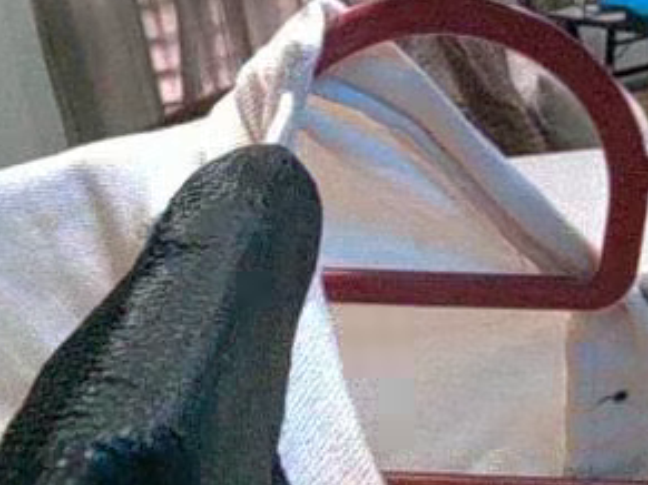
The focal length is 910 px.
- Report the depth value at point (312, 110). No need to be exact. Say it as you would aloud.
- Nineteen centimetres.
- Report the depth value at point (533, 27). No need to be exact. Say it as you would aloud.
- Sixteen centimetres.
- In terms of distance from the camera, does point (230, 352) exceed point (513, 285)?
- No.
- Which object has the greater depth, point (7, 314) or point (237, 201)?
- Point (7, 314).
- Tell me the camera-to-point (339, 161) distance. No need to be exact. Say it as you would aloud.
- Twenty centimetres.
